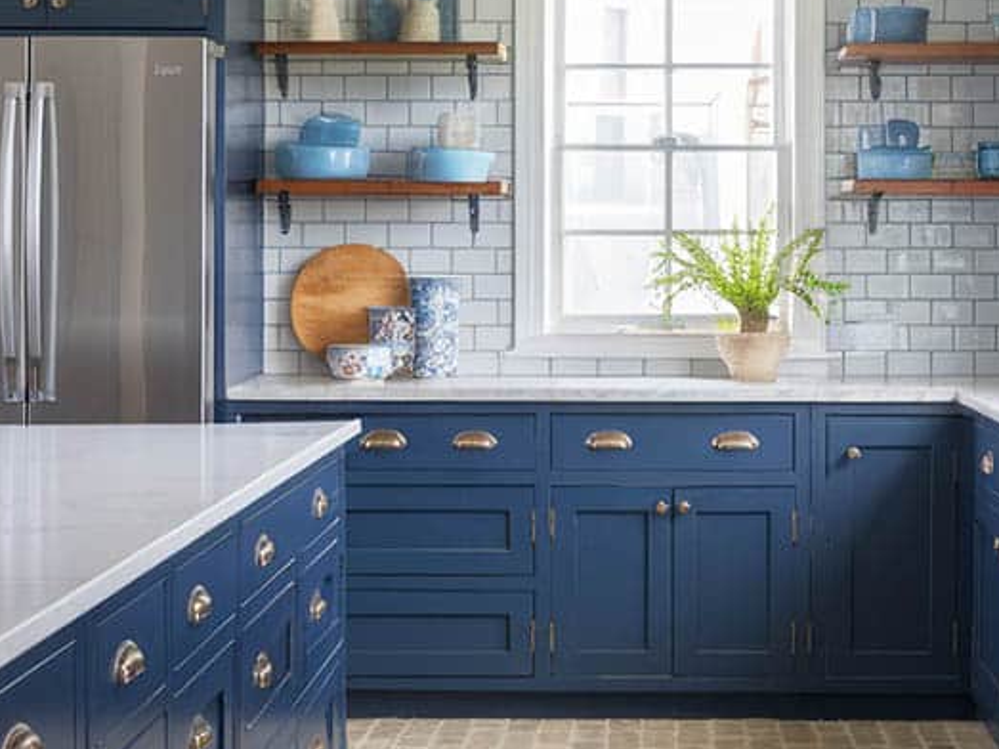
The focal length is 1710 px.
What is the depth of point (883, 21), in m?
5.30
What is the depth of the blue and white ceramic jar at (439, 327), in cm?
542.2
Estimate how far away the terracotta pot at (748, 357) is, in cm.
524.6
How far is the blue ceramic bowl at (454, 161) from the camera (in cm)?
532.8
